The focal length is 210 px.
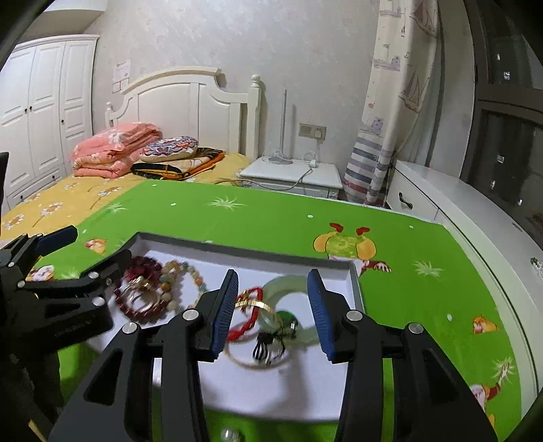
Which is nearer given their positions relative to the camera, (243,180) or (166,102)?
(243,180)

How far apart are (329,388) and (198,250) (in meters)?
0.209

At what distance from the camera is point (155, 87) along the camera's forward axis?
1159 mm

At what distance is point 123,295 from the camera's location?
0.592 ft

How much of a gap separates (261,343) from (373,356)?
12.5cm

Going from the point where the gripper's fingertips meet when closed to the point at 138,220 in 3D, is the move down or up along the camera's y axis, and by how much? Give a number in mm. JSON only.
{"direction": "up", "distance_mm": 43}

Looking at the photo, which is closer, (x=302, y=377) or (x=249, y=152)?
(x=302, y=377)

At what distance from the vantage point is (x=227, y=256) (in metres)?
0.244

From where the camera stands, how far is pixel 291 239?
31.4cm

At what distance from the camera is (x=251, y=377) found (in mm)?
140

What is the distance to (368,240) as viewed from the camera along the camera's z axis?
317mm

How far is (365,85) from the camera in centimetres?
98.6

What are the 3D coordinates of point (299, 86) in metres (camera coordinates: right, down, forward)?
(0.165, -0.847, 1.081)

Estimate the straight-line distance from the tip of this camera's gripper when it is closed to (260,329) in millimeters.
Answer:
82

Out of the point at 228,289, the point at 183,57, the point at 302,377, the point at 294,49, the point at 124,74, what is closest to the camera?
the point at 228,289

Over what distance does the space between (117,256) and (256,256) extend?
151 millimetres

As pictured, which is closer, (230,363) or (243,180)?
(230,363)

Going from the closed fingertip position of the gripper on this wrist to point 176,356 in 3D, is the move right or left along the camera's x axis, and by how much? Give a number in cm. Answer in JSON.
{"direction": "left", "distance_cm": 3.2}

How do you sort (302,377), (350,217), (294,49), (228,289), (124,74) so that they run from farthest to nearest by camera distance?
(124,74), (294,49), (350,217), (302,377), (228,289)

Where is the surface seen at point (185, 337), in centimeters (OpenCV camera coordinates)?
(-3.1, 4.0, 6.2)

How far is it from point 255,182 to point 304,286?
2.862 feet

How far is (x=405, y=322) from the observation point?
0.183m

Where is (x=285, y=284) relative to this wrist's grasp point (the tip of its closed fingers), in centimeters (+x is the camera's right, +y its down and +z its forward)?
(1.2, 2.6, 8.5)

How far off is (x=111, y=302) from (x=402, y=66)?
100.7 cm

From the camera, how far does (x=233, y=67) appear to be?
1.076m

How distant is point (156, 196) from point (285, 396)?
45.0 cm

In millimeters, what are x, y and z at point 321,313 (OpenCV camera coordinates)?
(22, 41, 89)
